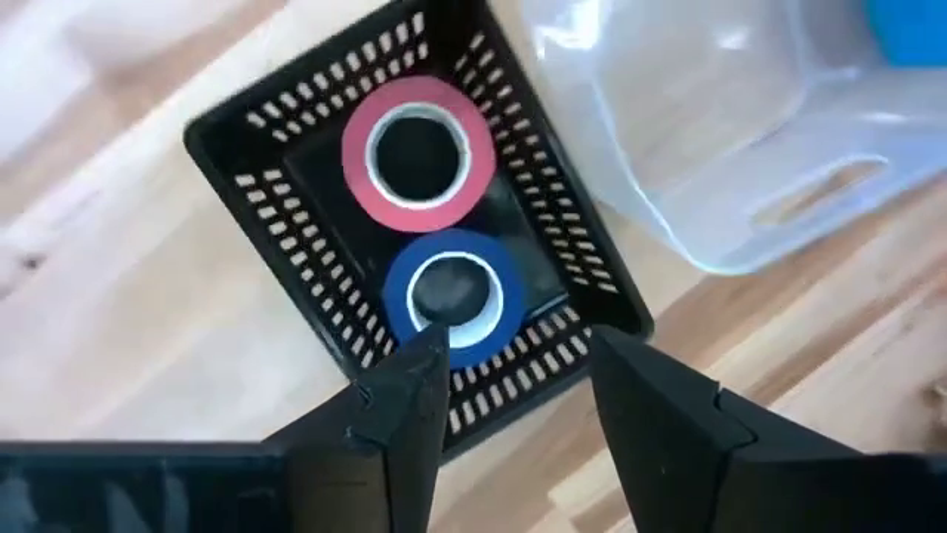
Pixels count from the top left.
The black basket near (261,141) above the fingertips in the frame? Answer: yes
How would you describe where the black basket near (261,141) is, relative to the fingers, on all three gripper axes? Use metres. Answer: 0.095 m to the left; 0.040 m up; 0.095 m forward
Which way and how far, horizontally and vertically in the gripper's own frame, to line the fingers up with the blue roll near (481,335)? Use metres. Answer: 0.008 m to the left; 0.046 m down
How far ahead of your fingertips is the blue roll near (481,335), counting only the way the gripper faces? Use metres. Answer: 0.098 m
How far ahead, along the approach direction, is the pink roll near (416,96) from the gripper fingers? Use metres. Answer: 0.105 m
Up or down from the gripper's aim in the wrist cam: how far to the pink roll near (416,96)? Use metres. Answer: 0.056 m up
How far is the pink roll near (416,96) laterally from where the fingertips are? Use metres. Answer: 0.034 m to the left
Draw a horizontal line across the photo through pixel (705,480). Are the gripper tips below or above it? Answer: above
